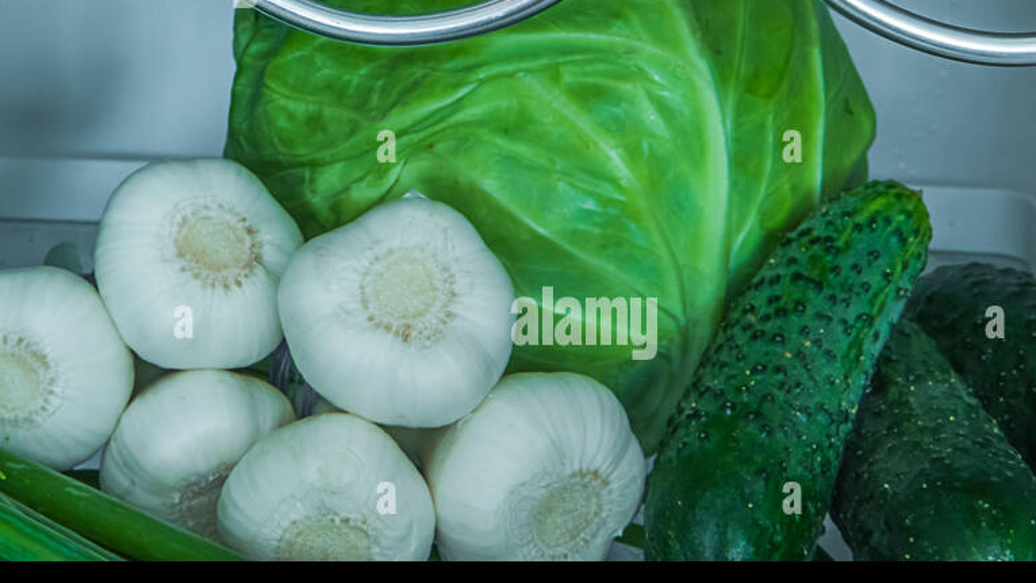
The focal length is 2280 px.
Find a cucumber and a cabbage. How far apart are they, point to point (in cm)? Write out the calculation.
Cucumber: pixel (785, 387), depth ≈ 53.7 cm
Cabbage: pixel (571, 115), depth ≈ 57.9 cm
Gap across the image ≈ 7.6 cm
Depth gap = 57.9 - 53.7 = 4.2 cm
Total distance = √(gap across the image² + depth gap²) = √(7.6² + 4.2²) = 8.7 cm
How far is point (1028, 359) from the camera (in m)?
0.568
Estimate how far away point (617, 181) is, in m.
0.576
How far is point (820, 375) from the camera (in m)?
0.540
